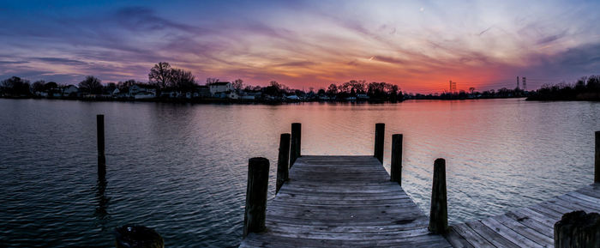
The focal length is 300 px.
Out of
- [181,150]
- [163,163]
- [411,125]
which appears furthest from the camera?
[411,125]

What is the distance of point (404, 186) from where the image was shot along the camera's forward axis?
1438cm

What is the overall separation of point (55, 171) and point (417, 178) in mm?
19320

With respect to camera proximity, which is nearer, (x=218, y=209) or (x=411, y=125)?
(x=218, y=209)

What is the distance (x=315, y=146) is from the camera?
2738cm

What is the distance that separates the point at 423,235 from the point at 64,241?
10.1 m

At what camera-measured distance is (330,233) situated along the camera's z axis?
5.79 m

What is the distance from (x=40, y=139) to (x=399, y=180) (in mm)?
30931

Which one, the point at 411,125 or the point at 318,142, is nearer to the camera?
the point at 318,142

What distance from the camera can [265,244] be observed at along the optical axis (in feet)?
17.2

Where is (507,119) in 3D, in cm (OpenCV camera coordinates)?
(3457, -72, 5078)

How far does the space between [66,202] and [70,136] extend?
21.0 metres

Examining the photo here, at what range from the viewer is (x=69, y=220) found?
10.4 meters

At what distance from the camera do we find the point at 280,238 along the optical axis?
18.0 feet

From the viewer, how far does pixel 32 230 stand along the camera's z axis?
9688mm

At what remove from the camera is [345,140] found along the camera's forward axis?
31.0 meters

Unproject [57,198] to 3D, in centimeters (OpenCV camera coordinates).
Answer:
(-985, 302, 1233)

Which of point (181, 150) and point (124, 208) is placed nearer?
point (124, 208)

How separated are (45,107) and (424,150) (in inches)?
3643

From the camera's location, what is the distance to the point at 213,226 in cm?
1013

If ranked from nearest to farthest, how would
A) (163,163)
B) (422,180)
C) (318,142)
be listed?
(422,180) < (163,163) < (318,142)

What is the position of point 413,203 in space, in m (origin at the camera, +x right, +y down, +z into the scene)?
(2.74, 1.92, 7.34)

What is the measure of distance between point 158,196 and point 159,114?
53754mm
